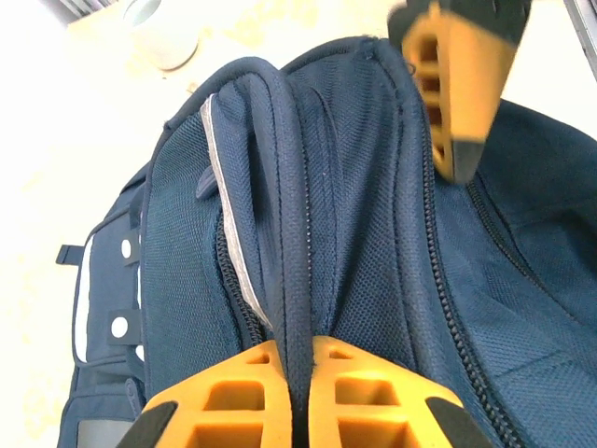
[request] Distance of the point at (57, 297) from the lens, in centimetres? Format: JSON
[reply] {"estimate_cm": 43.2}
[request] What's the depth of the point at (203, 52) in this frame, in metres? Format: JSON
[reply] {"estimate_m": 0.490}
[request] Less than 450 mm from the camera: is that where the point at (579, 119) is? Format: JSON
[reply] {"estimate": true}
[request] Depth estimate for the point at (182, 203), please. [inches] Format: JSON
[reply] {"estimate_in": 5.5}
